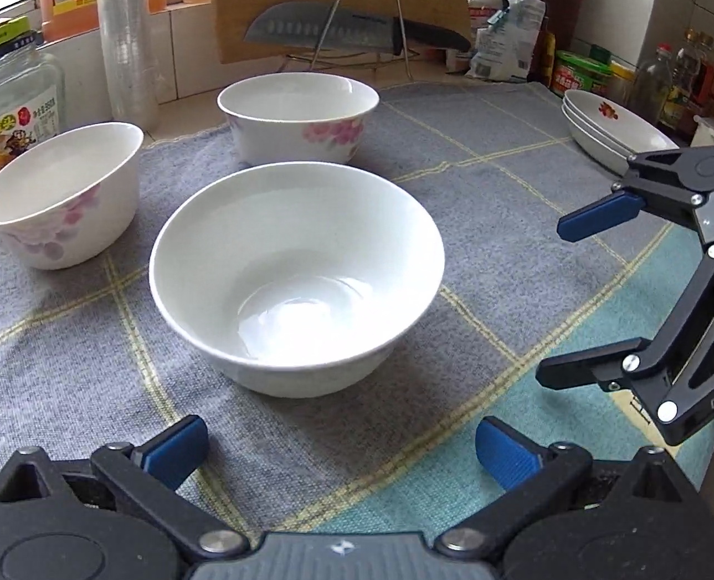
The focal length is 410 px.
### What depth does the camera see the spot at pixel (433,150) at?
33.8 cm

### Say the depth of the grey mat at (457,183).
30.2 cm

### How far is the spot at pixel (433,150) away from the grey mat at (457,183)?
5.4 cm

